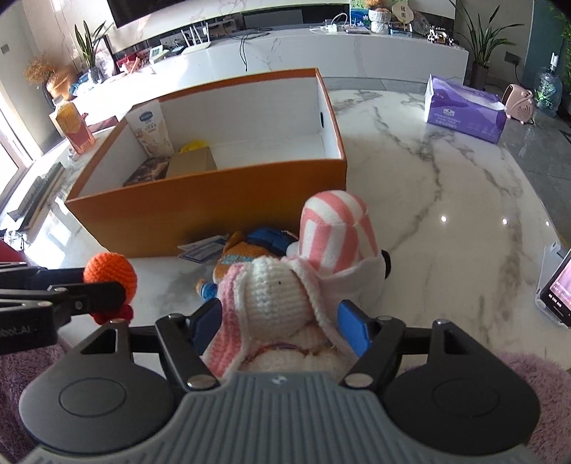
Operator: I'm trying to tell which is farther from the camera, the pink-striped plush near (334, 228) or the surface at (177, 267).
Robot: surface at (177, 267)
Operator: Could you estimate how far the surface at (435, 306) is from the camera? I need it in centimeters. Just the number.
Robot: 23.3
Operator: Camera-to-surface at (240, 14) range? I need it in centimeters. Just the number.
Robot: 134.7
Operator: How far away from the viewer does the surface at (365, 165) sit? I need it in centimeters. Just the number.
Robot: 35.8
